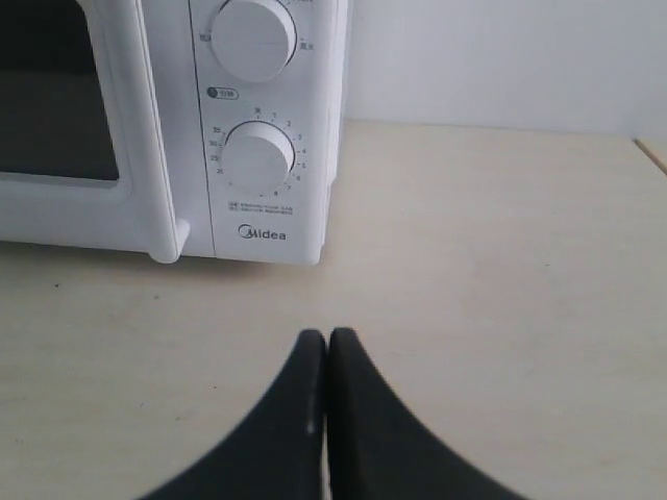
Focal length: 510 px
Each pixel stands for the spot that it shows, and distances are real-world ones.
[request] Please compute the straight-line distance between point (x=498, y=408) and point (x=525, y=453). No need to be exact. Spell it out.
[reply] three centimetres
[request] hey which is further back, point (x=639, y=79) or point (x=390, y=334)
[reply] point (x=639, y=79)
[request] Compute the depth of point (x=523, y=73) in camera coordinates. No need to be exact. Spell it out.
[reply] sixty-two centimetres
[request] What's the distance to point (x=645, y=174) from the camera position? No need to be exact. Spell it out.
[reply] fifty-eight centimetres
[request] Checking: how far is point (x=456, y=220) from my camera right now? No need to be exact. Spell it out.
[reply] forty-nine centimetres
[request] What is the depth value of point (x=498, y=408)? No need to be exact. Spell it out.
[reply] thirty-two centimetres
